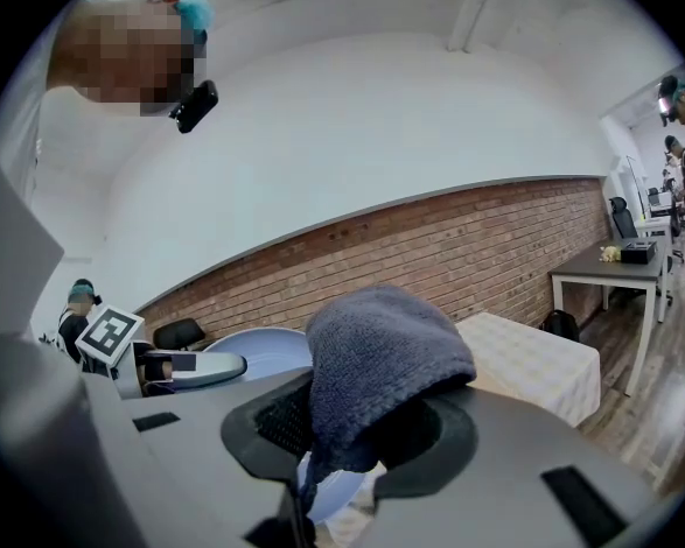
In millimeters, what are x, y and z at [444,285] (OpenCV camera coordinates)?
(607, 65, 963)

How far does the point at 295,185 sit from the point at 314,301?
66.3 cm

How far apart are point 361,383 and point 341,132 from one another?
1197 millimetres

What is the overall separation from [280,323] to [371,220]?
83.9 centimetres

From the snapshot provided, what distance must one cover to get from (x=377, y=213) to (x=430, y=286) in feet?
1.736

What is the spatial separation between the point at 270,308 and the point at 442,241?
3.753ft

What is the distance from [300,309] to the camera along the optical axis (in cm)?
104.0

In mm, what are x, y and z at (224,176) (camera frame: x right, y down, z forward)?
(-750, -621, 927)

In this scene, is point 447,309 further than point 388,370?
Yes

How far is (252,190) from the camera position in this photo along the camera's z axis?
0.909 meters

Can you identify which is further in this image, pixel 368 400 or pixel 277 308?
pixel 277 308

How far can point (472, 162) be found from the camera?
818 mm

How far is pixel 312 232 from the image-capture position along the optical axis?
103.6 centimetres

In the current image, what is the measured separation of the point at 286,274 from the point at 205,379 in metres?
0.948

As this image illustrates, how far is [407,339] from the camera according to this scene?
0.070 metres

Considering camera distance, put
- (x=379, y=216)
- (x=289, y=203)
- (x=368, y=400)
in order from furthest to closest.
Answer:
1. (x=379, y=216)
2. (x=289, y=203)
3. (x=368, y=400)

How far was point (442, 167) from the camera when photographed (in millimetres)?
834

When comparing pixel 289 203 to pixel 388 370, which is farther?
pixel 289 203

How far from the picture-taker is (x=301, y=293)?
1.041 meters

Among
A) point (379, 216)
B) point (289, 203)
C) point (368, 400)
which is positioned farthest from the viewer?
point (379, 216)

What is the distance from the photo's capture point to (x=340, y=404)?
2.62 inches

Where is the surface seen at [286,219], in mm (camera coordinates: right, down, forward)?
(-297, -287, 893)

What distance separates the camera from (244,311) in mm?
1079
